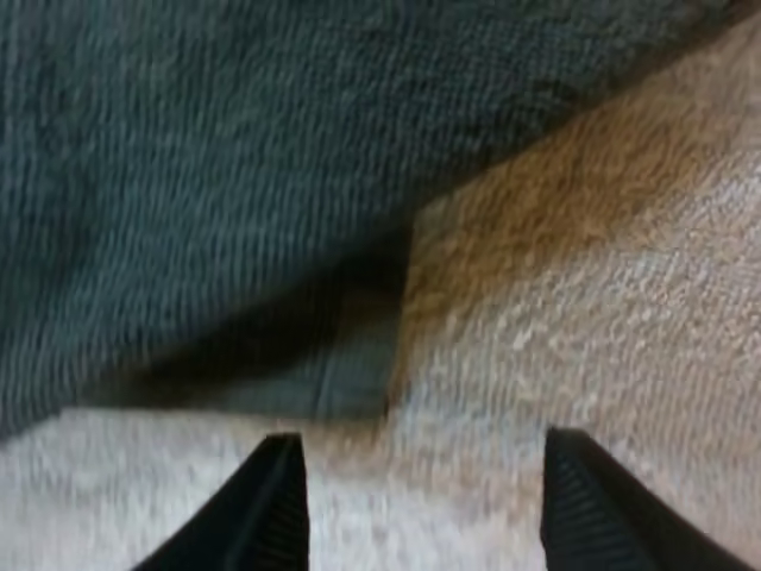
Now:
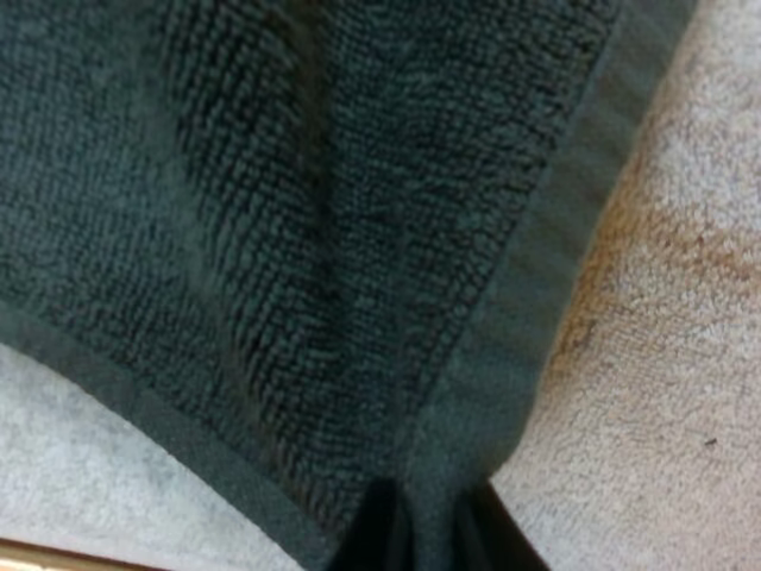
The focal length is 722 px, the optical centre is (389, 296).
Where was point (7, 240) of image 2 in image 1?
out of view
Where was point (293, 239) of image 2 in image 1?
out of view
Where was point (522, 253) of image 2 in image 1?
out of view
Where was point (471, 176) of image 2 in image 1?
out of view
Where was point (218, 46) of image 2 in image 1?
out of view
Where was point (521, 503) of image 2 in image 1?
out of view
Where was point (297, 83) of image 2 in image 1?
out of view
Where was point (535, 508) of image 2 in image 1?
out of view
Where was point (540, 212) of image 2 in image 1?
out of view
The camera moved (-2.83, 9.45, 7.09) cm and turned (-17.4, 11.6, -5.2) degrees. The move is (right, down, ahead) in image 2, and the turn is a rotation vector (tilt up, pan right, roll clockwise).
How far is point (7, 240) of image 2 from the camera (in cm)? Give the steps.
Match in image 1: out of view, so can't triangulate
Estimated depth ≈ 14.6 cm
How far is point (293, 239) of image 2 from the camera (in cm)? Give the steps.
Match in image 1: out of view, so can't triangulate
Estimated depth ≈ 14.7 cm
